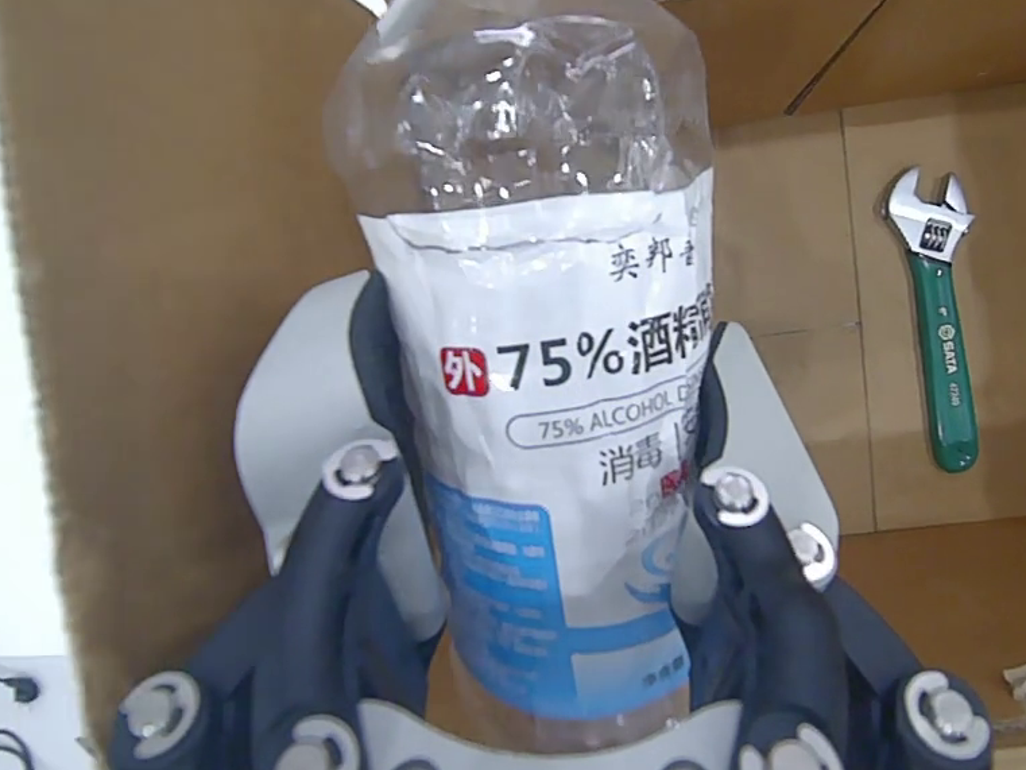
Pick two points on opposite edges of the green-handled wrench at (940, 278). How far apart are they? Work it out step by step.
True span ≈ 15.1 cm
Opposite edges: (917, 168), (978, 459)
Apparent span = √((978 − 917)² + (459 − 168)²) = 297 px
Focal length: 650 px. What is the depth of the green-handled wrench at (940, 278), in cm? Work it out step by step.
Distance = focal length × true span ÷ apparent span = 650 × 15.1 ÷ 297 = 33.0 cm
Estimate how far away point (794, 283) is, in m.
0.332
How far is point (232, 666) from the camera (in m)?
0.072
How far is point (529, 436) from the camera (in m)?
0.101
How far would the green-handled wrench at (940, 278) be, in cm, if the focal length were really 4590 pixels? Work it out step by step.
Distance = focal length × true span ÷ apparent span = 4590 × 15.1 ÷ 297 = 233.4 cm
